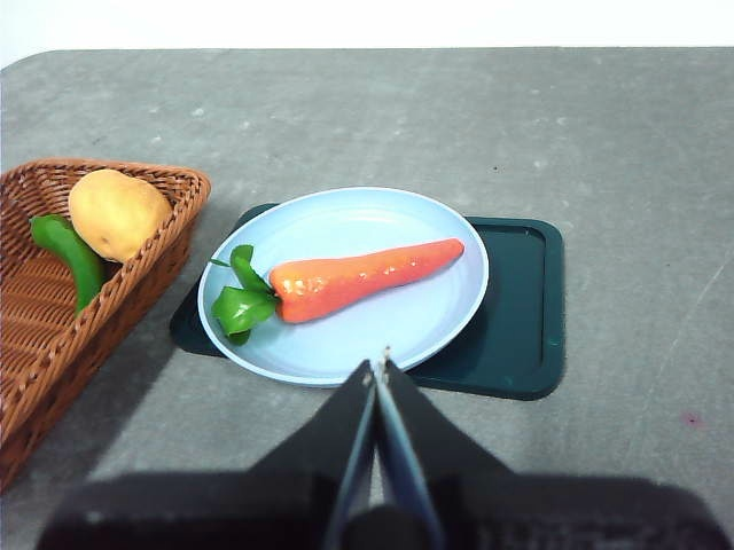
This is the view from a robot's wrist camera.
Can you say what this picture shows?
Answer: It shows an orange carrot on a pale blue plate resting on a dark green tray, with a woven basket of produce to the left.
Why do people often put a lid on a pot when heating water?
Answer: A lid traps heat and steam, so the water boils sooner.
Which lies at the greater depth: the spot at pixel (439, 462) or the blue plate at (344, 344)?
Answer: the blue plate at (344, 344)
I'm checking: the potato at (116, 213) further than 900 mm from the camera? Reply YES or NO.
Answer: NO
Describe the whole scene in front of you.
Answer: A grey surface holds a dark green tray with a light blue plate on top, and a carrot with green leaves lies on the plate. To the left is a brown woven basket containing a yellowish potato-like item and a green pepper-like item. My dark gripper reaches in from the bottom of the view.
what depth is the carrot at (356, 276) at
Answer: about 343 mm
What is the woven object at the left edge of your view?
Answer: A brown wicker basket
